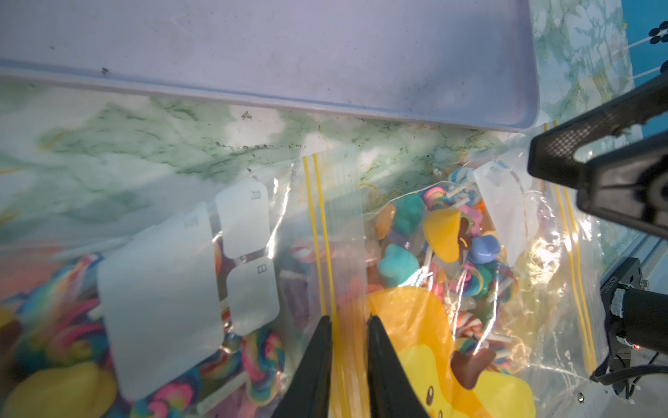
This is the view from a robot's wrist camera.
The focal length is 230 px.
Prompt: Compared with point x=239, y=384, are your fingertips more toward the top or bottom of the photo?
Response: top

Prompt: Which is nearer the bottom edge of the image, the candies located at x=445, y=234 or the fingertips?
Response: the fingertips

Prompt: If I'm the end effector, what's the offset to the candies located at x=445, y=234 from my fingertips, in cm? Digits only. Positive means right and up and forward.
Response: 5.5, 1.3, 4.3

